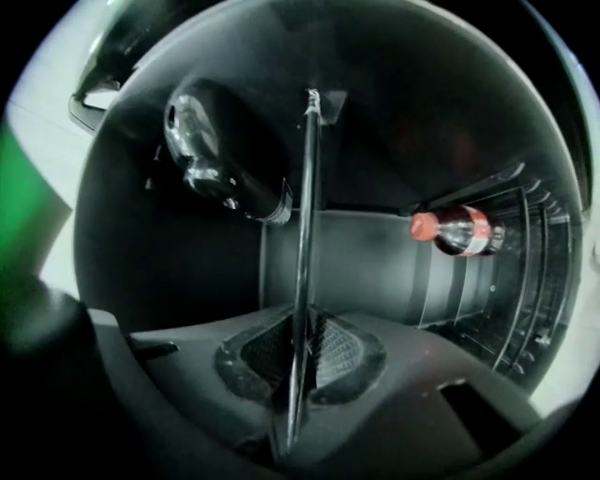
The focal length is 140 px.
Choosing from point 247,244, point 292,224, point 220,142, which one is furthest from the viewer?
point 292,224

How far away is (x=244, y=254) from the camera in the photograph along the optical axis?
0.810 ft

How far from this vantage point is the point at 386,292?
28.5 centimetres

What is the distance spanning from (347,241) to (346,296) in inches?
4.89

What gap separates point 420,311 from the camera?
0.888ft

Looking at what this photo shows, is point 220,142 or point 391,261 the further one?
point 391,261

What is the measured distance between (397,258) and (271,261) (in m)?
0.29

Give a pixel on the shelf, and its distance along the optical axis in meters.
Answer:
[375, 267], 0.290 meters

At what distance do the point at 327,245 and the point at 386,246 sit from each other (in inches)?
5.28

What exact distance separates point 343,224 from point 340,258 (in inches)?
2.91

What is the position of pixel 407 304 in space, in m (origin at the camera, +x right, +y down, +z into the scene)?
(0.252, 0.161, 0.277)

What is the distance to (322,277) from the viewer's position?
0.30 meters

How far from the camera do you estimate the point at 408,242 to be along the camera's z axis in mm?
284

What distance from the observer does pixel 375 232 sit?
0.29 meters

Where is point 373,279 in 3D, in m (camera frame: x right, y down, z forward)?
(0.157, 0.095, 0.290)

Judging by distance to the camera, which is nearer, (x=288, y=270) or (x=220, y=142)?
(x=220, y=142)

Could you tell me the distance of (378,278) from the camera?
28.8 centimetres

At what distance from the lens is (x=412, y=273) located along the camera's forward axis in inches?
10.98

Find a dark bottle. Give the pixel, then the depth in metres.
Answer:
(211, 160), 0.074 metres

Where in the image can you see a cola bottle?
[459,232]
